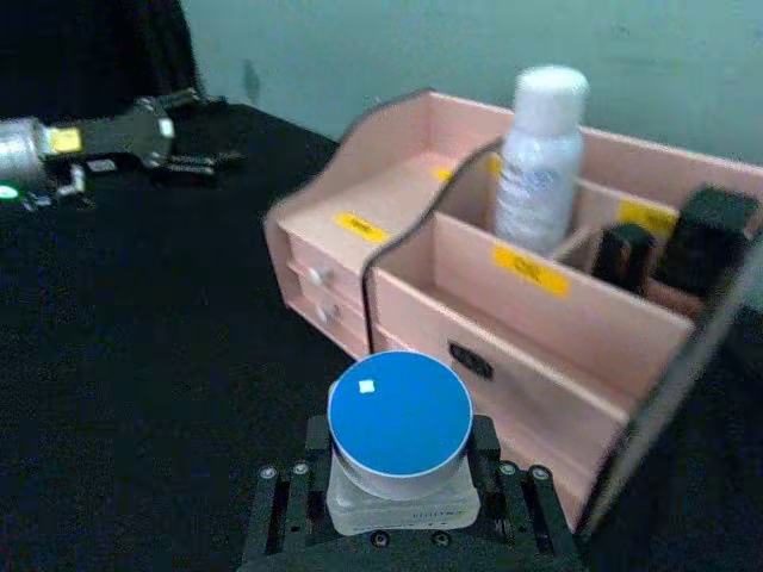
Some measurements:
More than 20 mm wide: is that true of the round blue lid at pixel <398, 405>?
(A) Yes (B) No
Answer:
A
